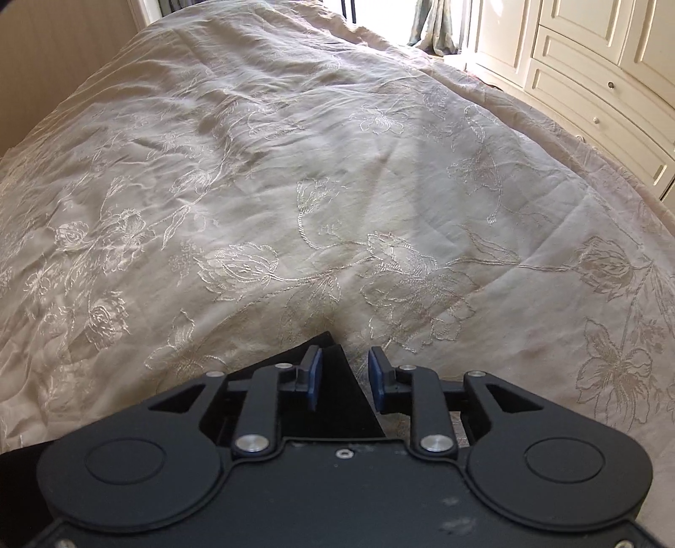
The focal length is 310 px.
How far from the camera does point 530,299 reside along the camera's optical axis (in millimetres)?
183

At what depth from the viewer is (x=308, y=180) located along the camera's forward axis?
259 mm

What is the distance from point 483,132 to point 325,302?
249 mm

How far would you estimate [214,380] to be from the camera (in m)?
0.082

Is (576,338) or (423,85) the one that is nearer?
(576,338)

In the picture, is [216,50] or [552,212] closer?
[552,212]

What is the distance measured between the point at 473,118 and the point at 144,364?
0.389 m

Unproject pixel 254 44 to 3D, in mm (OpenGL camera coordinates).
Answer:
(-176, 457, -467)

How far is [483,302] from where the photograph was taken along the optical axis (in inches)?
7.40

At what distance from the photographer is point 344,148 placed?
0.918ft

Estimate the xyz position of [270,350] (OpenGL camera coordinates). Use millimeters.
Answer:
(-45, -44, -184)

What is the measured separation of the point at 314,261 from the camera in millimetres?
211

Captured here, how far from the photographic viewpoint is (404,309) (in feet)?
0.628

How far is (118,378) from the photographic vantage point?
17.2 centimetres

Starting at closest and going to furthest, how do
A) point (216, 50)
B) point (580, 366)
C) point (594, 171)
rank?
point (580, 366)
point (594, 171)
point (216, 50)

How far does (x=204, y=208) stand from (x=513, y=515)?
28.3 cm

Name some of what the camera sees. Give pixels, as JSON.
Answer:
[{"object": "pants", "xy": [333, 380]}]

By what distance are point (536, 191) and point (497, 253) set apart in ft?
0.300
